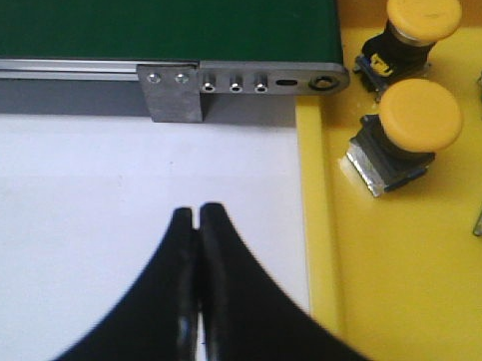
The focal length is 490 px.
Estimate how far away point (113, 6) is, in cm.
28.4
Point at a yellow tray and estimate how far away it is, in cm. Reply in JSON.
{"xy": [407, 285], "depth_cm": 27.4}
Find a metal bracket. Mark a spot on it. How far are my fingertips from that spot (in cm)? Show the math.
Where the fingertips would meet: at (207, 244), depth ~ 11.7 cm
Metal bracket: at (170, 86), depth ~ 28.3 cm
Forward = object depth - fingertip depth = 28.3 - 11.7 = 16.6 cm
Right of the fingertips ~ -1.7 cm
Down from the fingertips ~ -4.6 cm
Total distance = sqrt(forward**2 + right**2 + down**2) = sqrt(16.6**2 + (-1.7)**2 + (-4.6)**2) = 17.3 cm
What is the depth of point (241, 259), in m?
0.087
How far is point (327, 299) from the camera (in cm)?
25.2
